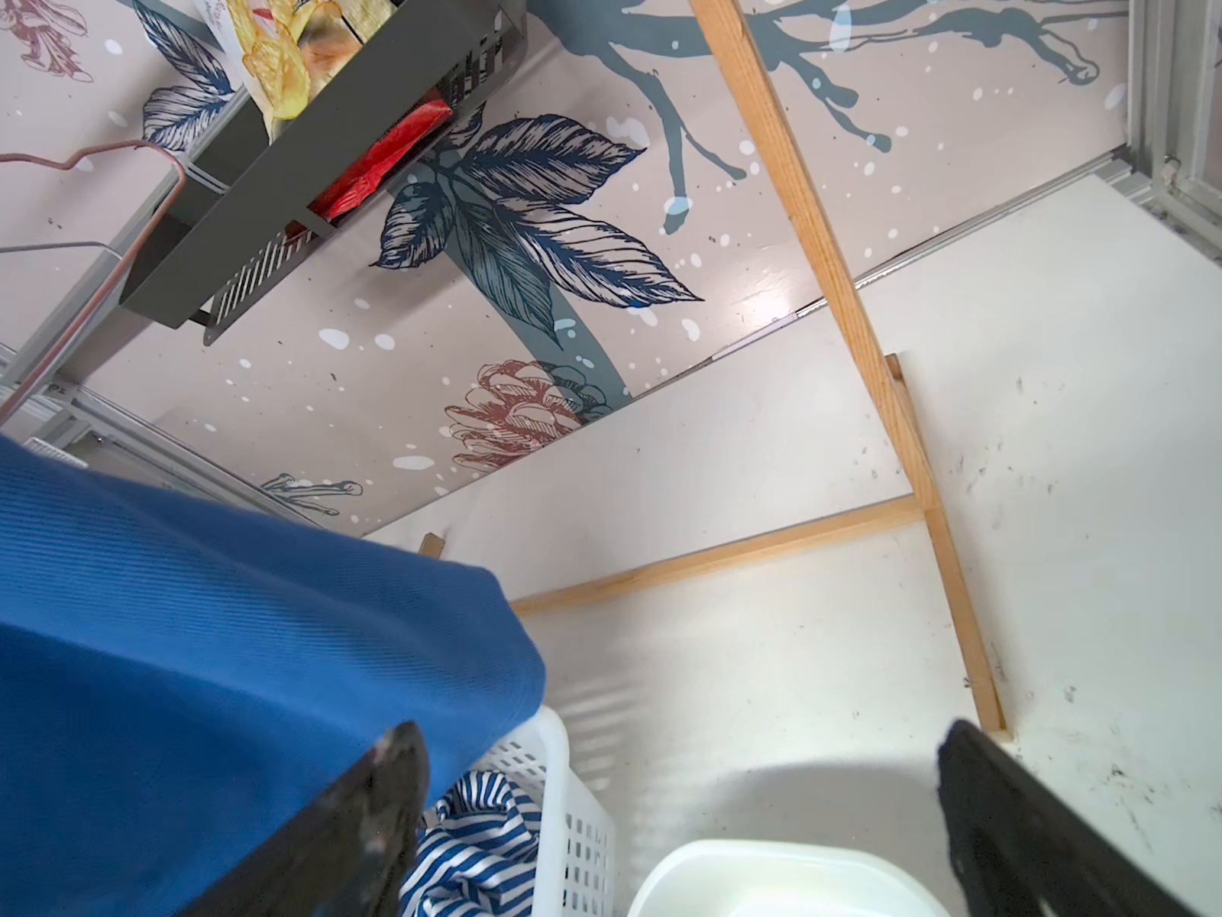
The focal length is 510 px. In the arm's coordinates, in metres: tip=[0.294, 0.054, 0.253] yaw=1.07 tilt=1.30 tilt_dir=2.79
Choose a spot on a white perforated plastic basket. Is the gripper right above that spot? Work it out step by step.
White perforated plastic basket: at (531, 753)
Spot straight below the gripper: (902, 894)
Gap right in the image: about -0.196 m
Gap up in the image: about 0.072 m
Image right, in the arm's axes = (cos(yaw), sin(yaw)) = (cos(1.07), sin(1.07)) = (0.480, 0.877)
Image up, in the arm's axes = (-sin(yaw), cos(yaw)) = (-0.877, 0.480)
Move = gap right * image right + gap up * image up = -0.196 * (0.480, 0.877) + 0.072 * (-0.877, 0.480) = (-0.157, -0.137) m
Goal = tip + move = (0.294, 0.054) + (-0.157, -0.137) = (0.137, -0.083) m
Length of the move = sqrt((-0.157)^2 + (-0.137)^2) = 0.208 m
Lined up (within 0.02 m)? 0.208 >= 0.02, so no
